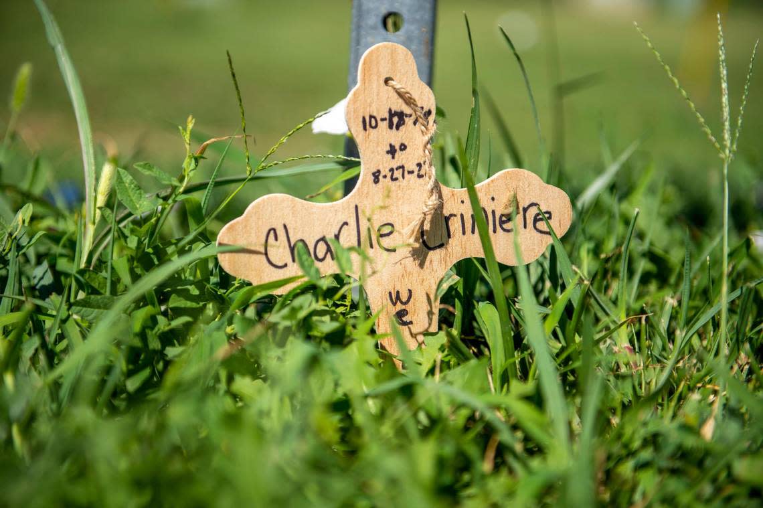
1. the wooden cross at pixel [394, 211] further than 420 millimeters from cam
no
2. What's the z-distance of the spot at [409, 168] from the camera in mm?
285
3. In this picture, how far from the camera is the knotted twine at pixel [428, 162] in mm?
282
